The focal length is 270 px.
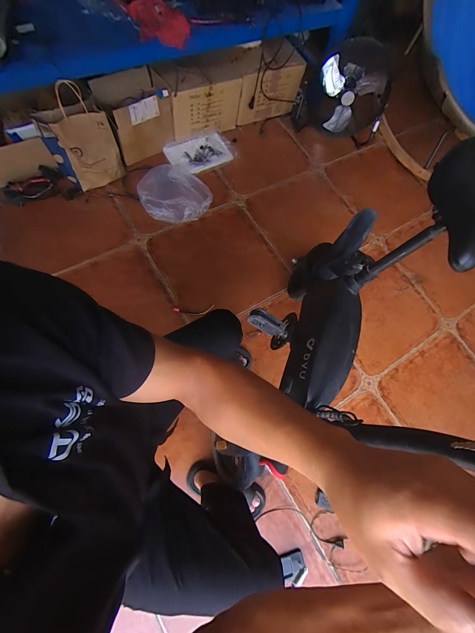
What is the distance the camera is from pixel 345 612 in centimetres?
23.2

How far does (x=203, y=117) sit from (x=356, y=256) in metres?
1.02

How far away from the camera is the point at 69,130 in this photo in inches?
37.05

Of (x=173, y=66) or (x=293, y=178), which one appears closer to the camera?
(x=173, y=66)

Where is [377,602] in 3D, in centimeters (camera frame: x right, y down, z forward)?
(11.7, 23.9, 22.8)

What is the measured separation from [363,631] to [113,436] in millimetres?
274

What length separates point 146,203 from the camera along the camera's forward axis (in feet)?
3.67

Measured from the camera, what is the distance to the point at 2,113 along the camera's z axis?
104.6 cm

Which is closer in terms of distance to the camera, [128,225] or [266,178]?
[128,225]

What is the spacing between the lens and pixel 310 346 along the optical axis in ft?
2.08

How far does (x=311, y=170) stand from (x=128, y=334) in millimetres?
1478

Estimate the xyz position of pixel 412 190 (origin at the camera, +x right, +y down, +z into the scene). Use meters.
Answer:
(0.856, -0.614, 1.335)

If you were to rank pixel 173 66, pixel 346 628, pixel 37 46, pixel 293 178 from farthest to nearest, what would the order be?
pixel 293 178 → pixel 173 66 → pixel 37 46 → pixel 346 628

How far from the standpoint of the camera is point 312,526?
882mm

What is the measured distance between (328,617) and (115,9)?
153.4 centimetres

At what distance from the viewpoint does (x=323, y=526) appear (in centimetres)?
87.9

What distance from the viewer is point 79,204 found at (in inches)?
43.46

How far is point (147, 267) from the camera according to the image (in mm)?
1070

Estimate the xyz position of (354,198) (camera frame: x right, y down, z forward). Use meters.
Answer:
(0.610, -0.612, 1.420)

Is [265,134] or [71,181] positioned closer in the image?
[71,181]

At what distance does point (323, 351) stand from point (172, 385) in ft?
1.33

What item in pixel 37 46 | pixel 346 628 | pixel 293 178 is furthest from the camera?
pixel 293 178

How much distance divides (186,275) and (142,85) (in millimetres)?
765
